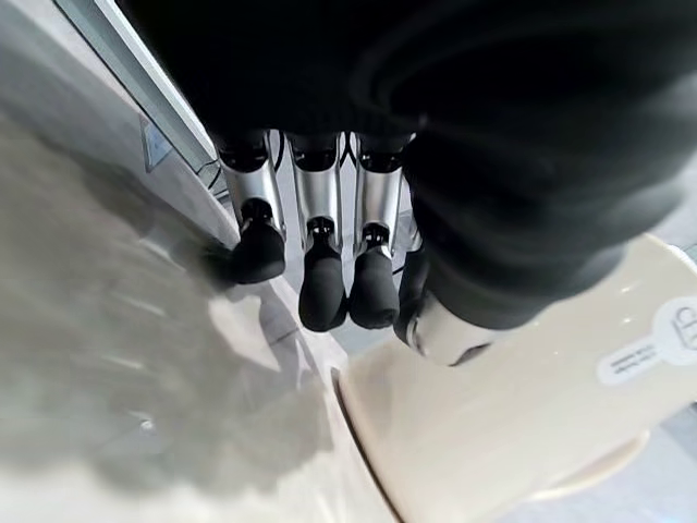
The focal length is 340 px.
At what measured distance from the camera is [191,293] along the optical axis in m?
0.082

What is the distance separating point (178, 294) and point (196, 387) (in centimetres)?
2.3

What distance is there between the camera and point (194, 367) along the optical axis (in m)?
0.066

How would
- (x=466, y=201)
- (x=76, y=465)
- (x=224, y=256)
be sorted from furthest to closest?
(x=224, y=256), (x=466, y=201), (x=76, y=465)

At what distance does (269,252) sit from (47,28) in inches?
3.41

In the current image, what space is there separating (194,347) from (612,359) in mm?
141

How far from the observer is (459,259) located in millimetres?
74

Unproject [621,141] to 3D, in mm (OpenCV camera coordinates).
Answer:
(37, -20, 47)

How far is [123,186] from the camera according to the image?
8.0 centimetres

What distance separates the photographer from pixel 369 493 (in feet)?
0.331

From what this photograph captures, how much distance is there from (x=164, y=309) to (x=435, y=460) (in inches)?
3.58

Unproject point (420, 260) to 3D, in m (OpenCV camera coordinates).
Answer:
(0.021, -0.007, 0.109)

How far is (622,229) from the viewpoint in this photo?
65mm

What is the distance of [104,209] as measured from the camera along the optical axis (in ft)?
0.221

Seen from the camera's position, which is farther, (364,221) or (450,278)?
(364,221)

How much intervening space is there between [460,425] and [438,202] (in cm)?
7.9

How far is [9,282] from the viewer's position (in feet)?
0.134

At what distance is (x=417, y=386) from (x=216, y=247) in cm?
8.8

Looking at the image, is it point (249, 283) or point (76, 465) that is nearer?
point (76, 465)

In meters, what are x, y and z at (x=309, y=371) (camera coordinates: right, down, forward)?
(-0.019, 0.035, 0.135)

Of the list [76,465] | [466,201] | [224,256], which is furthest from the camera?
[224,256]

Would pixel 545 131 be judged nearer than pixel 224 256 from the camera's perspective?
Yes

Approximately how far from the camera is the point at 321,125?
0.255ft
